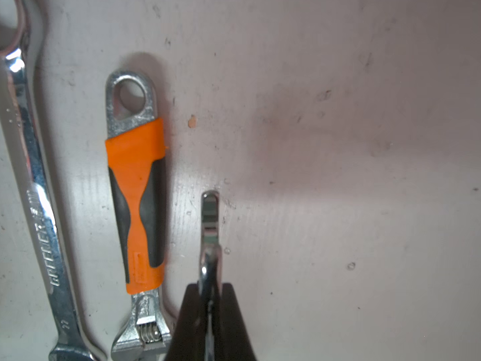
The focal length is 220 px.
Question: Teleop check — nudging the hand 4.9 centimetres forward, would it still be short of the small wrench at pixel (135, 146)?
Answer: No

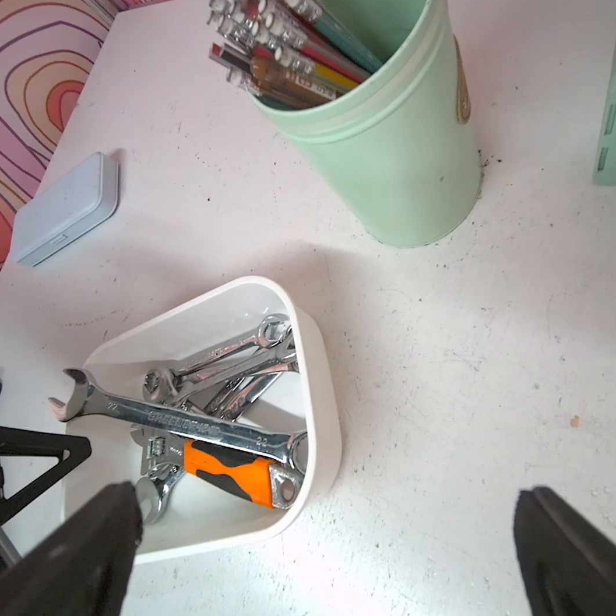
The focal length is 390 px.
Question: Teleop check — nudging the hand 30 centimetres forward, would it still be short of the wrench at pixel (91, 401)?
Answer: No

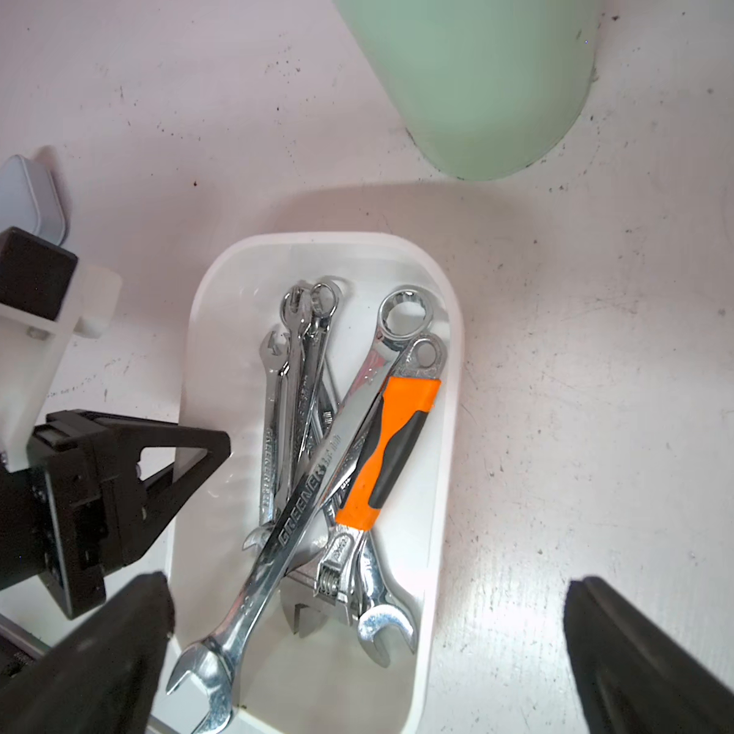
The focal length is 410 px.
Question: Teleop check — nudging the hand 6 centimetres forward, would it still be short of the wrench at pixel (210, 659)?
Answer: Yes

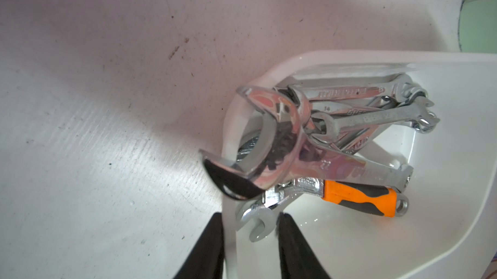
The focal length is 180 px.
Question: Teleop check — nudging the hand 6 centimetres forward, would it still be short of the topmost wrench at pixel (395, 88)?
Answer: Yes

